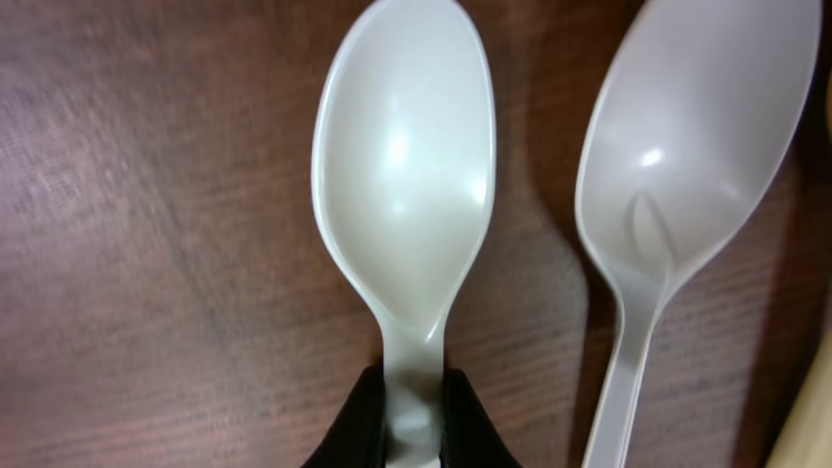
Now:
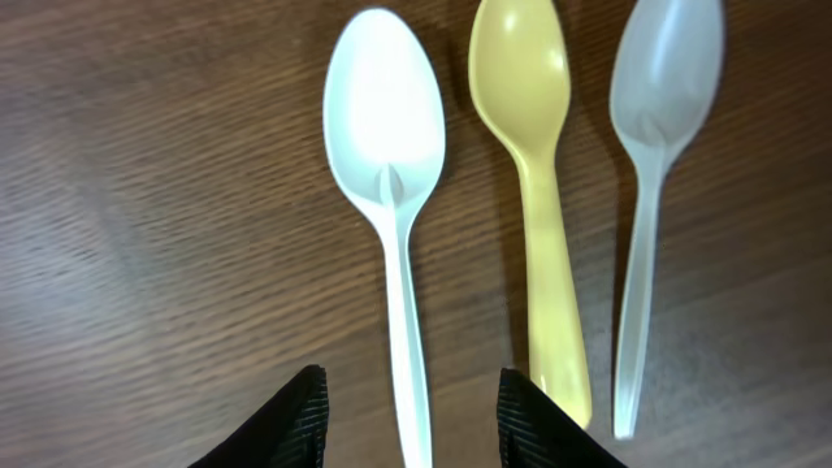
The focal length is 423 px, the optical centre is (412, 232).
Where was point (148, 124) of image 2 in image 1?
[254, 98]
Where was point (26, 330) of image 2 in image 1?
[67, 403]
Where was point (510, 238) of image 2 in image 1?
[782, 308]
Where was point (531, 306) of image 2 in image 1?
[801, 409]
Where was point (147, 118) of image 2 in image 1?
[252, 89]
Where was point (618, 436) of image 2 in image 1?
out of view
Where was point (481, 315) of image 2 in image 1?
[709, 403]
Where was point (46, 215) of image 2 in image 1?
[83, 242]
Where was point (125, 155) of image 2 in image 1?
[212, 151]
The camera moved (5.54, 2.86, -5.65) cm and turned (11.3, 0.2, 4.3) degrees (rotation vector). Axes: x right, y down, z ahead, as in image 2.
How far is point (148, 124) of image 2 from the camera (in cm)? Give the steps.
Match in image 1: (254, 98)
Lens distortion: small
With the camera's turn undone = (254, 98) rotated by (-11.3, -0.2, -4.3) degrees = (252, 197)
Disparity in x = 252 - 148 = 104 px
Pixels from centre = 252 - 412 = -160 px
Depth = (focal length * move right - pixels from centre * move ahead) / disparity = (423 * 5.54 - (-160) * (-5.65)) / 104 = (2343.42 - 904) / 104 = 1439.42 / 104 = 13.8 cm
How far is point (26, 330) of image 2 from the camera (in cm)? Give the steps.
Match in image 1: (67, 403)
Lens distortion: small
With the camera's turn undone = (67, 403) rotated by (-11.3, -0.2, -4.3) degrees = (43, 541)
Disparity in y = 541 - 330 = 211 px
Pixels from centre = 541 - 232 = 309 px
Depth = (focal length * move down - pixels from centre * move ahead) / disparity = (423 * 2.86 - 309 * (-5.65)) / 211 = (1209.78 - (-1745.85)) / 211 = 2955.63 / 211 = 14.0 cm
